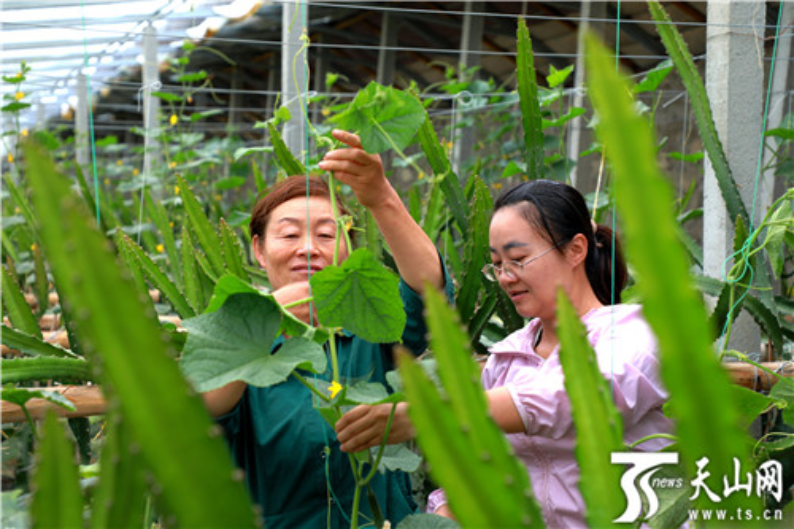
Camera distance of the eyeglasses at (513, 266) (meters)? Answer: 2.386 m
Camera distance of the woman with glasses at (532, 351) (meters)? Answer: 2.451 m
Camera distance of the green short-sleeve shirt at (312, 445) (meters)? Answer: 2.319 m
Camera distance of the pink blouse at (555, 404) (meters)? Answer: 2.135 m
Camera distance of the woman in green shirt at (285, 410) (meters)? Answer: 2.341 m
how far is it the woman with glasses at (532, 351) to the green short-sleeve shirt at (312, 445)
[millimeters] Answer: 455 mm
